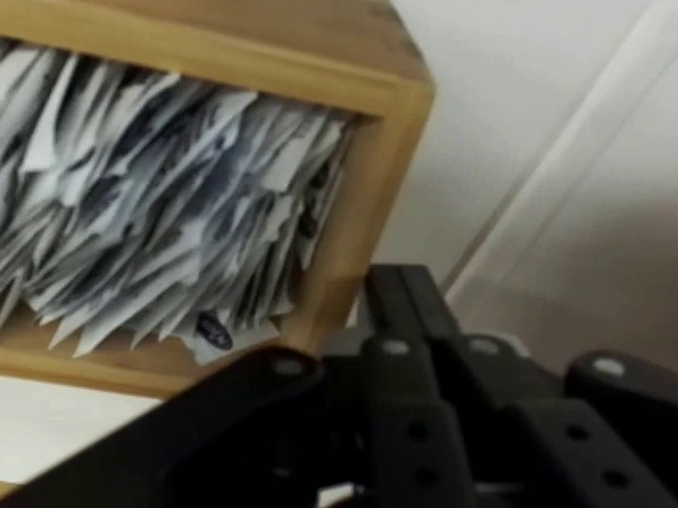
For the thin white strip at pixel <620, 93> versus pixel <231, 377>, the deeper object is the thin white strip at pixel <620, 93>.
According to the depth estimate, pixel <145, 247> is 0.15 m from the camera.
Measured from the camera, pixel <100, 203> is 0.15 m away.
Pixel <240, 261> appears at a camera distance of 0.16 m.
